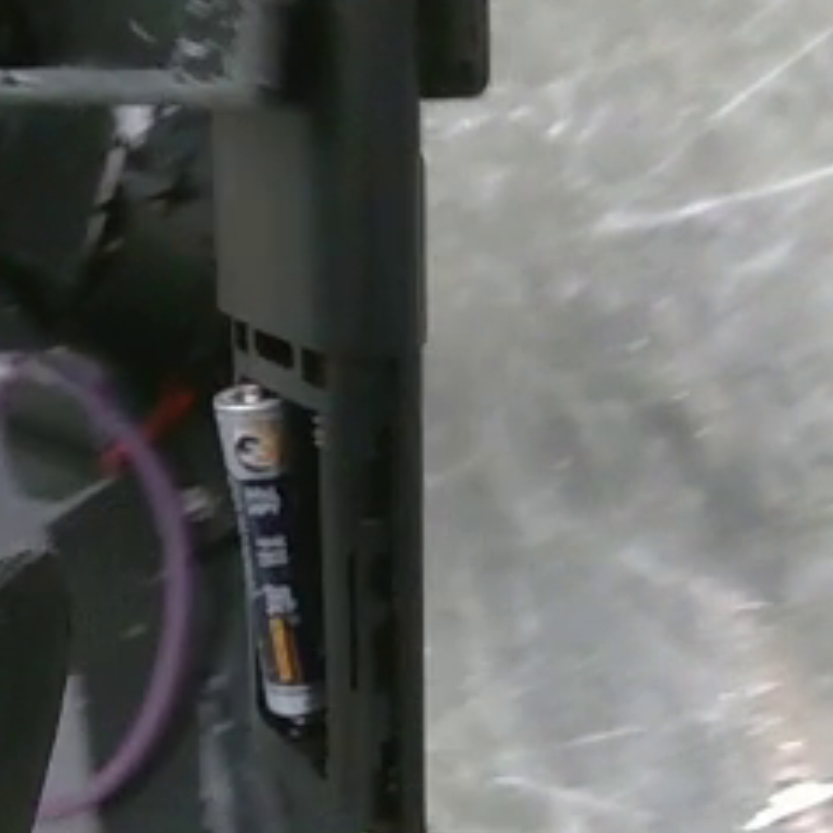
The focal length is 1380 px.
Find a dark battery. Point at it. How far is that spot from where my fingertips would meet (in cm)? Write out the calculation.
Where the fingertips would meet: at (455, 587), depth ≈ 14.9 cm
Dark battery: at (250, 414), depth ≈ 16.3 cm
Forward = object depth - fingertip depth = 16.3 - 14.9 = 1.4 cm
Right of the fingertips ≈ -2.5 cm
Down from the fingertips ≈ -1.9 cm
Distance = √(forward² + right² + down²) = √(1.4² + (-2.5)² + (-1.9)²) = 3.4 cm
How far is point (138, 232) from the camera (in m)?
0.482
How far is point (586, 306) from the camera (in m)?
0.451
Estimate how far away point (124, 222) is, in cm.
47.7
